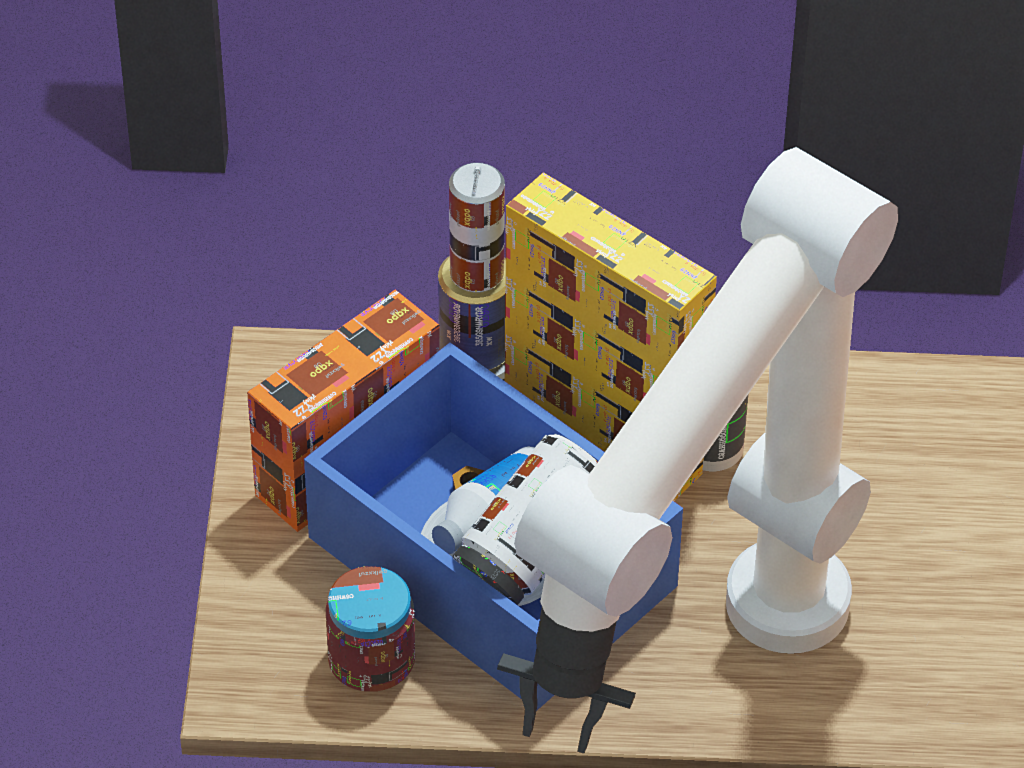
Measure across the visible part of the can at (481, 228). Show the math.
Real size ≈ 5.3 cm
Endpoints: (449, 228), (504, 228)
Apparent size = 504 - 449 = 55 px
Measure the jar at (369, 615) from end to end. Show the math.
Real size ≈ 11.8 cm
Endpoints: (367, 566), (373, 691)
Apparent size = √((373 - 367)² + (691 - 566)²) = 125 px
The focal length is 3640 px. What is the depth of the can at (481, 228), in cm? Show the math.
Distance = focal length · real size / apparent size = 3640 · 5.3 / 55 = 350.8 cm
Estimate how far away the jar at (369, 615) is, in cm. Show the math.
Distance = focal length · real size / apparent size = 3640 · 11.8 / 125 = 343.6 cm
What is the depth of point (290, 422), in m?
3.410
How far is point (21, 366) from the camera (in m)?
4.783
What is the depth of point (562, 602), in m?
3.040
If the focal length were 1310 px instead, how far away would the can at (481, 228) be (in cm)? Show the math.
Distance = focal length · real size / apparent size = 1310 · 5.3 / 55 = 126.2 cm
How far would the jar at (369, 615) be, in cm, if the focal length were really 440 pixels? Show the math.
Distance = focal length · real size / apparent size = 440 · 11.8 / 125 = 41.5 cm
